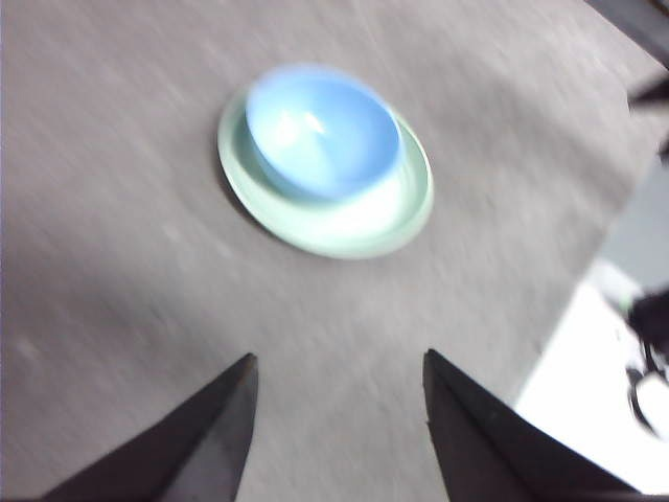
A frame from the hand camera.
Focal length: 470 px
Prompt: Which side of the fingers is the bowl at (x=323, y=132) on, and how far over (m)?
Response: left by 0.020 m

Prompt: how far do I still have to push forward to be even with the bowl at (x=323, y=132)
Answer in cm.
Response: 38.4 cm

